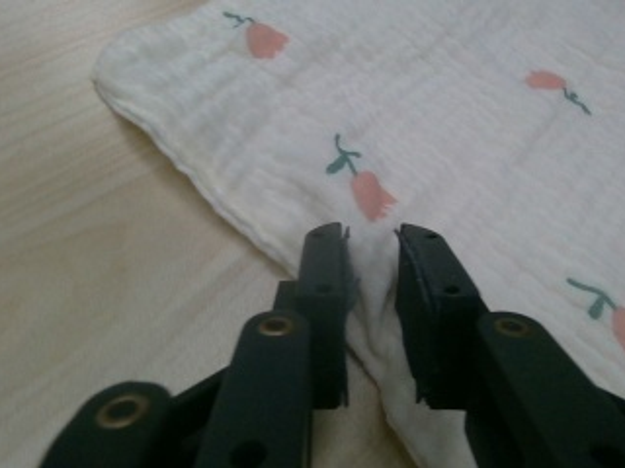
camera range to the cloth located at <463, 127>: 0.144 meters
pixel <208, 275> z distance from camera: 0.114 meters
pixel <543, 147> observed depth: 0.144 meters
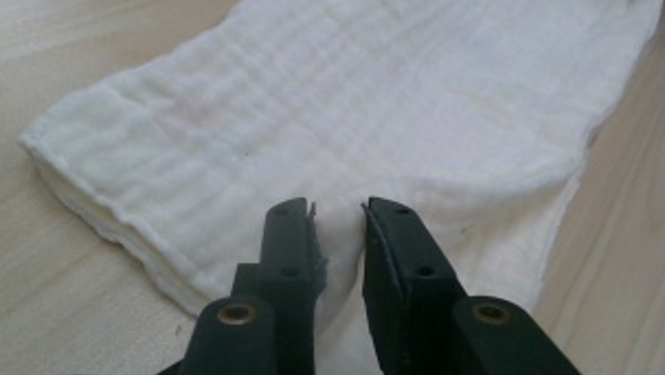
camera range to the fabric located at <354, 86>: 0.175 meters
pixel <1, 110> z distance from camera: 0.136 meters
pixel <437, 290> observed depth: 0.075 meters
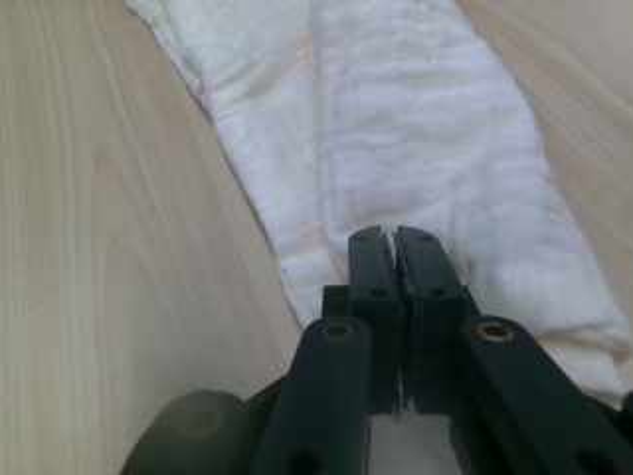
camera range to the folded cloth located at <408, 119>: 0.122 meters
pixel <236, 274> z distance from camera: 0.130 meters
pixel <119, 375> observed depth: 0.126 meters
